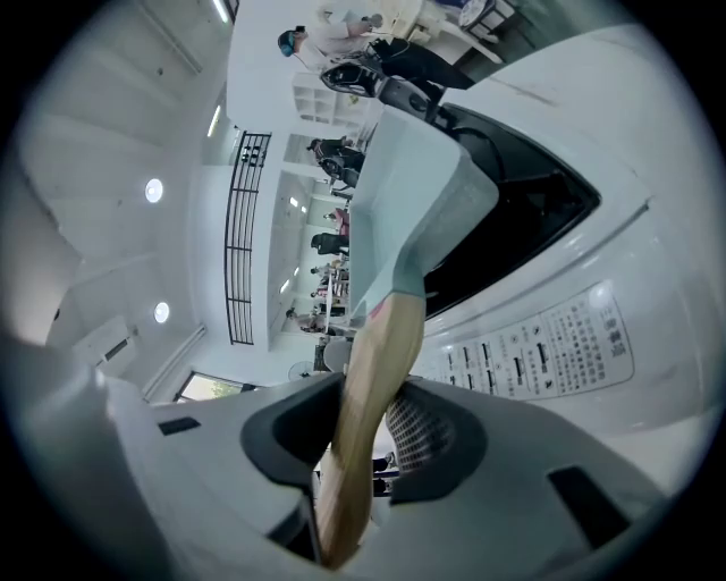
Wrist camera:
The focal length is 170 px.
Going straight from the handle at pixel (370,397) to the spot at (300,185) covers 5.48 m.
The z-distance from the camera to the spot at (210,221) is 3.46 m.
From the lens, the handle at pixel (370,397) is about 0.08 m away.
